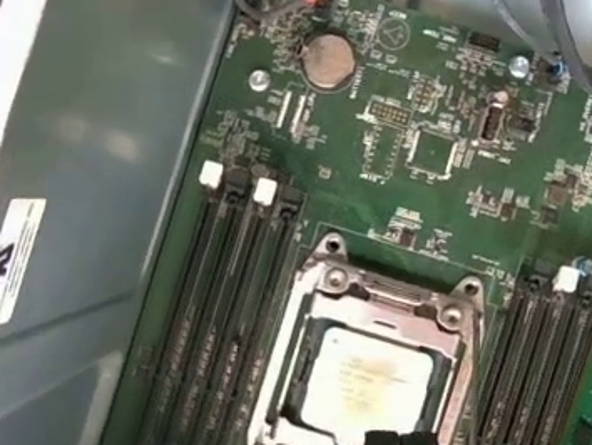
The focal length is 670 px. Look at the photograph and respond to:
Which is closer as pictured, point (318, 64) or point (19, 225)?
point (19, 225)

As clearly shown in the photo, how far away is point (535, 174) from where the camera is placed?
0.249 meters

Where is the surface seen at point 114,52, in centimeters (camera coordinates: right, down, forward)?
(-4.5, -4.3, 17.1)

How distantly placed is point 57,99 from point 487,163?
0.530 ft

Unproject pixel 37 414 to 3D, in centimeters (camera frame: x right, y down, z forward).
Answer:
(-7.6, 5.7, 20.7)

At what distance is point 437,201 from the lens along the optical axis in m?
0.253

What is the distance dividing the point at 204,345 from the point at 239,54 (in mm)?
113

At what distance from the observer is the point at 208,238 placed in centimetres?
26.0

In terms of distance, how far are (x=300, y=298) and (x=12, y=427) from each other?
10.6 cm

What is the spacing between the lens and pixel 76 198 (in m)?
0.178

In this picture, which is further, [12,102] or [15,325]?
[15,325]

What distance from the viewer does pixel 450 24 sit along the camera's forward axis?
25.2 centimetres

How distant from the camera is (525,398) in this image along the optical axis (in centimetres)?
24.8

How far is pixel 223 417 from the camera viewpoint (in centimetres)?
25.8

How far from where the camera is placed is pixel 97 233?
0.200 metres

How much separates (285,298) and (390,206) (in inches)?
2.12

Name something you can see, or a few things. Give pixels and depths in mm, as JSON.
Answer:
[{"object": "cpu", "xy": [363, 383], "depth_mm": 248}, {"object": "cover", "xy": [383, 290], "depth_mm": 249}]

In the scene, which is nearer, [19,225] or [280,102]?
[19,225]
